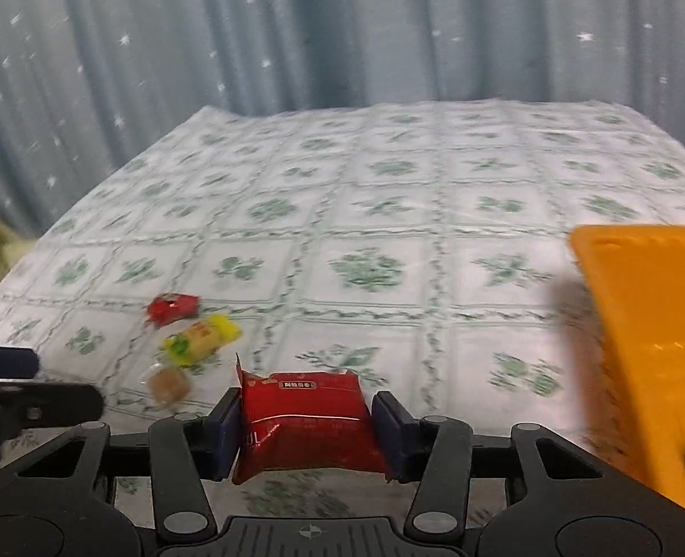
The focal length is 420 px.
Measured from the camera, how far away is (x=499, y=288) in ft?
0.840

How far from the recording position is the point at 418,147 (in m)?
0.455

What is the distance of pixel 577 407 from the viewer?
0.179 metres

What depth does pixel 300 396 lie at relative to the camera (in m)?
0.130

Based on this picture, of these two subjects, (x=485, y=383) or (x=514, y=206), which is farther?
(x=514, y=206)

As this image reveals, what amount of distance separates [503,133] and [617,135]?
0.157 m

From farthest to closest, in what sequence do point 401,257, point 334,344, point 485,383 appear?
point 401,257 > point 334,344 > point 485,383

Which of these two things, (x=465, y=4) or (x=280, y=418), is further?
(x=465, y=4)

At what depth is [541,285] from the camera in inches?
9.94

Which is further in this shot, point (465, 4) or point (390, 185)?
point (465, 4)

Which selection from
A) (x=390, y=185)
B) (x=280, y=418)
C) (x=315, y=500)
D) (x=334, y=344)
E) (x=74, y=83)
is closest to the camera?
(x=280, y=418)

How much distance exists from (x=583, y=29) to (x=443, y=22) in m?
0.231

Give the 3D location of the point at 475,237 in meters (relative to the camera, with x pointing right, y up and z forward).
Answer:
(0.098, 0.030, 0.302)

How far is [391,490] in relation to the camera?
0.166 meters

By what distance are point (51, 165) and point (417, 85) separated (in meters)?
0.925

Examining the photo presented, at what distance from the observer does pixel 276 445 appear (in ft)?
0.386

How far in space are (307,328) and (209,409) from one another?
0.077 m

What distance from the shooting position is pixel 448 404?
19.7 cm

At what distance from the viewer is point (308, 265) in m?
0.307

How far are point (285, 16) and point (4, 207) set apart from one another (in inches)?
39.19

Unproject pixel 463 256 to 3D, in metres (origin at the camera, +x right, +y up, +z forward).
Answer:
(0.084, 0.015, 0.286)

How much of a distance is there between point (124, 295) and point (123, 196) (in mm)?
242

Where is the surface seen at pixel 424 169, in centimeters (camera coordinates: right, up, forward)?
(8.2, 10.8, 40.9)
